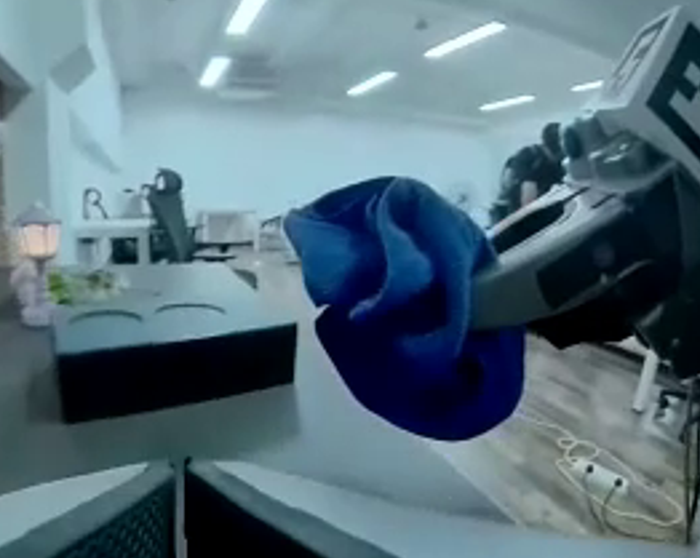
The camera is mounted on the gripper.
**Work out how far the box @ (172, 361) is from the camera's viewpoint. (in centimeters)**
Roughly 33.4 centimeters

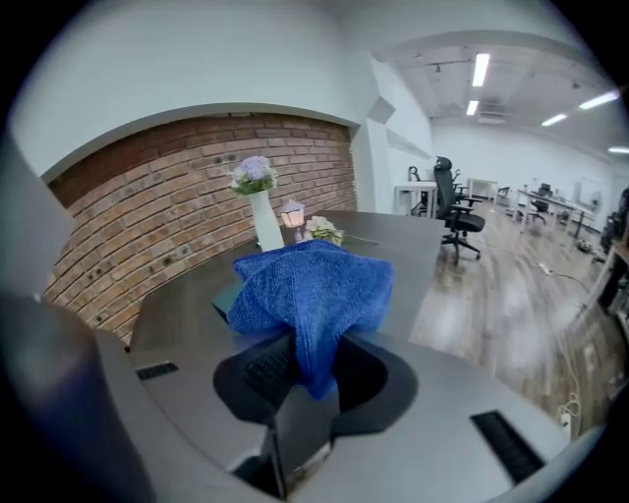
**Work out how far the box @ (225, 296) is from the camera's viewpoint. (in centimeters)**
Roughly 27.0 centimeters

